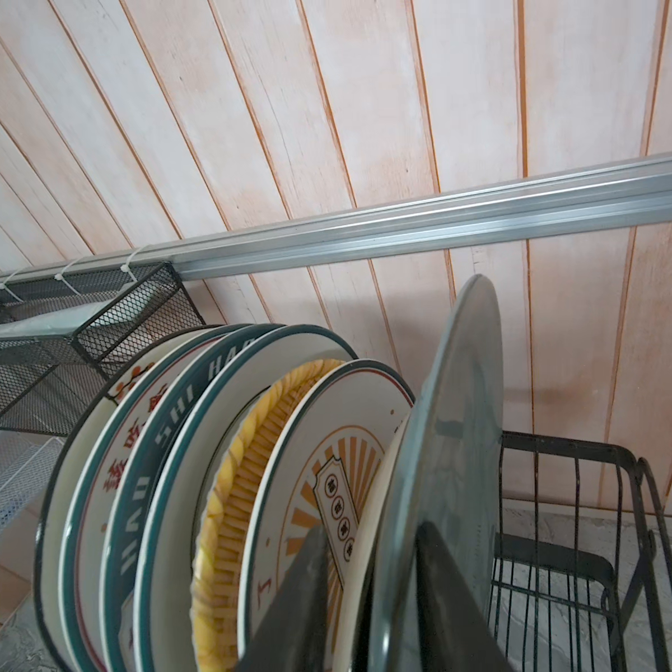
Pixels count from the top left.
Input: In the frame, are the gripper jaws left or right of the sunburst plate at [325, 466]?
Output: Right.
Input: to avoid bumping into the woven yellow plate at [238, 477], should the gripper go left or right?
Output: Right.
